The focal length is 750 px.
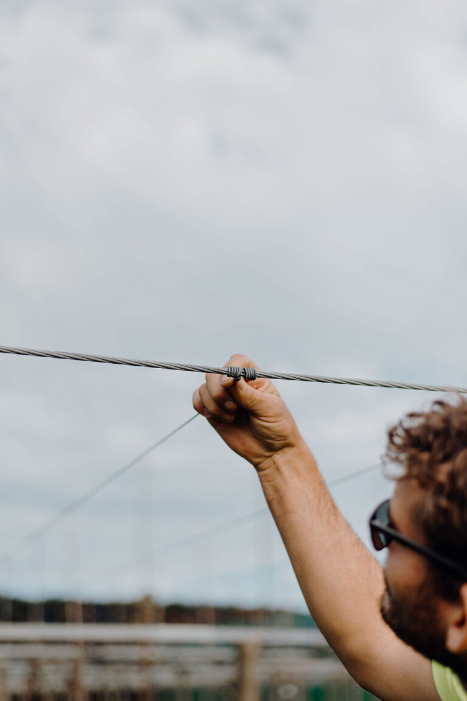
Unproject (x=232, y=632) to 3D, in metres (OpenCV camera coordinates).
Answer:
(-0.01, 2.70, 7.20)

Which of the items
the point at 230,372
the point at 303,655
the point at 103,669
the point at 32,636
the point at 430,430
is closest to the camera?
the point at 430,430

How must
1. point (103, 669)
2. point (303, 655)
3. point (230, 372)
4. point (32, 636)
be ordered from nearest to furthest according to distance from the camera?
point (230, 372) < point (32, 636) < point (303, 655) < point (103, 669)

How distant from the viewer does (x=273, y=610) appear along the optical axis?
624 cm

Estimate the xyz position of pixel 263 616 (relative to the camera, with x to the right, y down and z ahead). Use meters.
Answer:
(0.26, 2.31, 6.55)

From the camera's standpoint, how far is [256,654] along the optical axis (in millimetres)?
6191

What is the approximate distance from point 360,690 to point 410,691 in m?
5.14

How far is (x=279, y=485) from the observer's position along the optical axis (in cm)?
134

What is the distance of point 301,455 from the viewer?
1347 millimetres

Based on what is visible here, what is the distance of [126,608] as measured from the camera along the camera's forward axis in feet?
31.4

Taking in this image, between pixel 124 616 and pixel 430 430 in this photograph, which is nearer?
pixel 430 430

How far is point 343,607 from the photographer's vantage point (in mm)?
1256

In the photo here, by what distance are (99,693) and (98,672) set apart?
27cm

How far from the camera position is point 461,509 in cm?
83

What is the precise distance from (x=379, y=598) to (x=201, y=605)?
7397mm

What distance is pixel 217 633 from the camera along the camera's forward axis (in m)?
7.20

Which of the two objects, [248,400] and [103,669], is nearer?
[248,400]

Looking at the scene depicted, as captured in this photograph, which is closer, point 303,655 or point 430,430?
point 430,430

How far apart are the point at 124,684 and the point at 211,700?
2098mm

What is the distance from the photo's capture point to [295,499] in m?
1.32

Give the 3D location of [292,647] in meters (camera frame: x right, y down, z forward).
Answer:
(0.56, 2.82, 7.14)

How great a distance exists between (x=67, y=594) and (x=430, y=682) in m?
8.89

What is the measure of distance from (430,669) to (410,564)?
346mm
